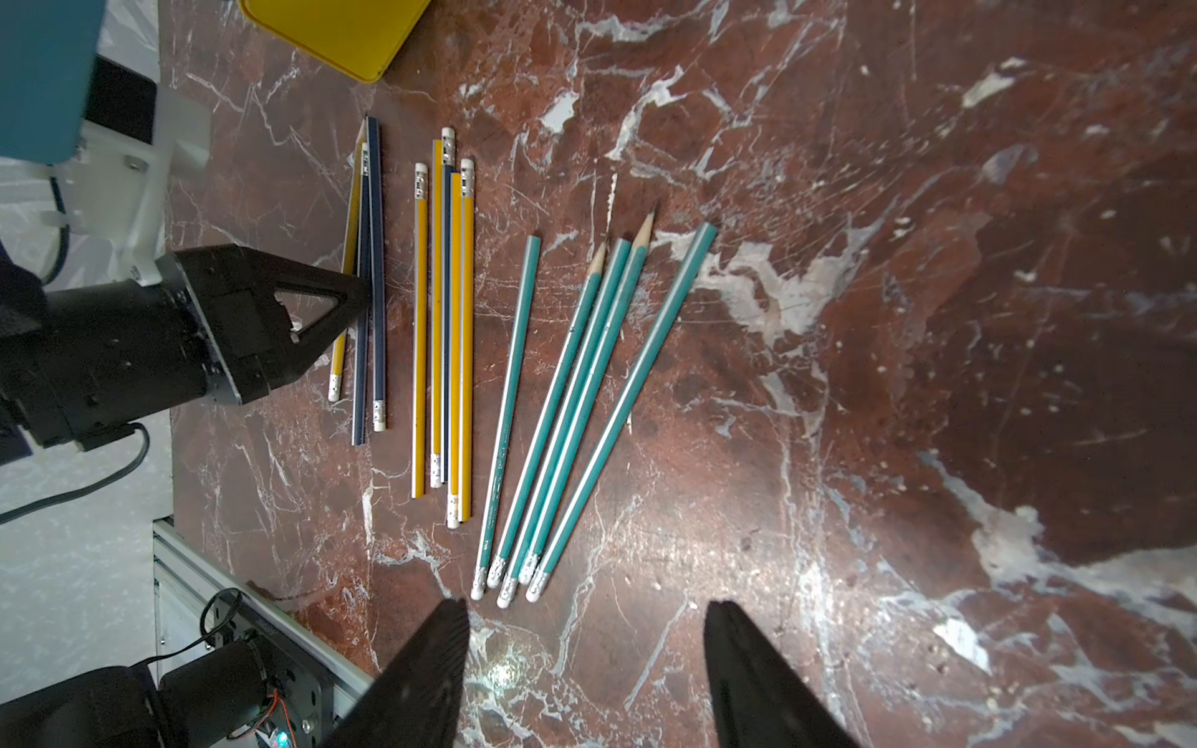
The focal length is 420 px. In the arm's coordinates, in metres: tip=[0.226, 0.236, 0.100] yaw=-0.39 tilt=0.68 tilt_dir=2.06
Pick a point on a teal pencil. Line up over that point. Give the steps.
Teal pencil: at (704, 235)
Going straight down, the gripper lands at: (707, 497)
Offset right in the image ~ -0.001 m
Offset up in the image ~ 0.099 m
Image right, in the arm's axes = (cos(yaw), sin(yaw)) = (cos(-0.39), sin(-0.39)) = (0.925, -0.380)
Image up, in the arm's axes = (-sin(yaw), cos(yaw)) = (0.380, 0.925)
Move = offset right * image right + offset up * image up = -0.001 * (0.925, -0.380) + 0.099 * (0.380, 0.925) = (0.037, 0.092) m
New position = tip + move = (0.226, 0.236) + (0.037, 0.092) = (0.263, 0.328) m
Length of the move = sqrt(0.037**2 + 0.092**2) = 0.099 m
Lined up already (within 0.02 m)? 0.099 >= 0.02, so no
